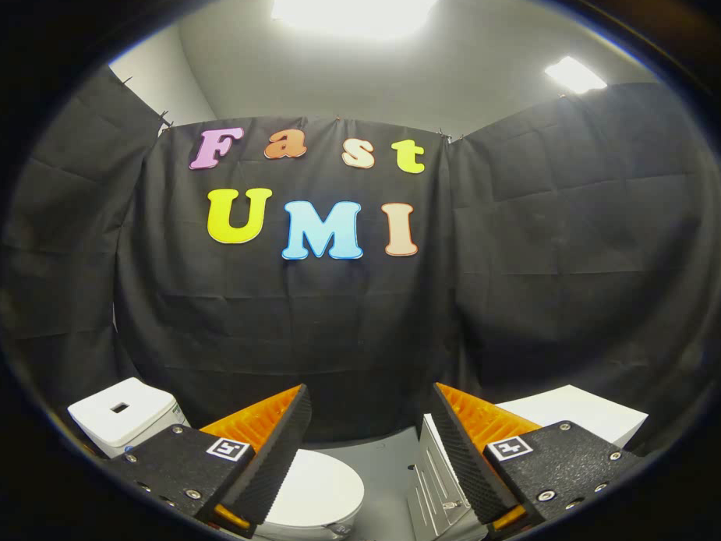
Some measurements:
1. Depth of the point at (296, 194) from the viewer?
46.2 inches
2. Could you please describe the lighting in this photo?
Bright overhead ceiling lights
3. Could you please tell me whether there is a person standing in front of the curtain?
No, nobody is standing in front of the curtain.
4. For the log: distance between the point at (239, 358) and the black cloth wall @ (309, 317)?
15.3 inches
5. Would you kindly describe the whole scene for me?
A fisheye view shows a space enclosed by black cloth, with colorful letters spelling "Fast UMI" on the curtain at the back. Two black and orange gripper fingers with square markers reach in from the bottom of the frame. Beyond them are a round white surface, a white box-like object on the left and a white cabinet-like piece on the right.
6. Is the gap between the camera and the black cloth wall @ (309, 317) smaller than 60 inches? Return a boolean.
true
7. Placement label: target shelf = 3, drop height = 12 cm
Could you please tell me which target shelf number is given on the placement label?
The target shelf given on the label is 3.
8. The point at (163, 228) — depth?
38.8 inches
